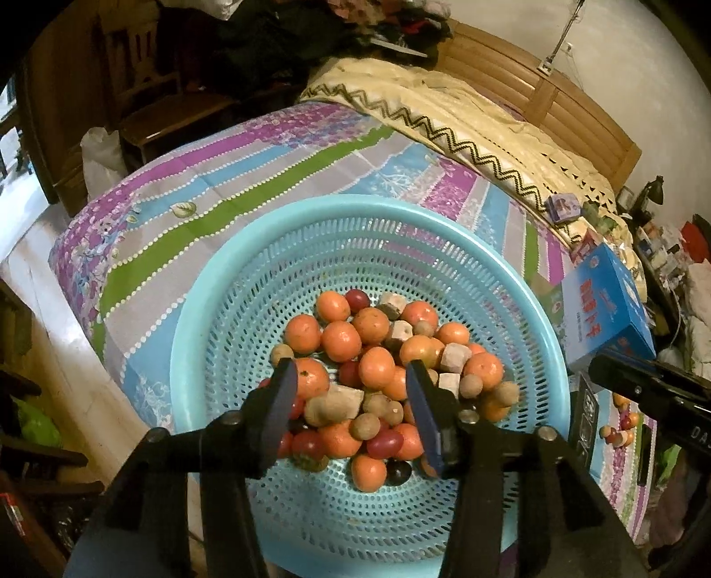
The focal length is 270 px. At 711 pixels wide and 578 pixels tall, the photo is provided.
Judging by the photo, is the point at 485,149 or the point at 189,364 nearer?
the point at 189,364

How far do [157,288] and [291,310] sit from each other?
16.3 cm

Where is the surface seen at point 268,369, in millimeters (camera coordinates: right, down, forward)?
(-83, 70, 249)

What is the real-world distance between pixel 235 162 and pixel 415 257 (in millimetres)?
366

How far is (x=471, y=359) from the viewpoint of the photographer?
257mm

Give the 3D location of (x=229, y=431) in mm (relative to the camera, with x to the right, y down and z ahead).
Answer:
(-37, 40, 68)

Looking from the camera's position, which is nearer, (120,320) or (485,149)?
(120,320)

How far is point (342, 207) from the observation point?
0.262 metres

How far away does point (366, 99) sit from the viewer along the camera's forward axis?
0.669m

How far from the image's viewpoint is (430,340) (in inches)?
10.41

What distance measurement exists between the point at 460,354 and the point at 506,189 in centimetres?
60.5

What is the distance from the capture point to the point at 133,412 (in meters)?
0.183

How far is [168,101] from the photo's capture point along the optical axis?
0.700 meters

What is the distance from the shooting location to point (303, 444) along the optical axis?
189 mm

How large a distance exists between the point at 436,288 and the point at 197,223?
331 millimetres

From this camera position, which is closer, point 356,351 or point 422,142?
point 356,351

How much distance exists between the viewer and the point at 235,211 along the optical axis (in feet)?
1.157

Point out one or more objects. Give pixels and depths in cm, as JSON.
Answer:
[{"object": "turquoise colander basket", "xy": [213, 337], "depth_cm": 17.2}]
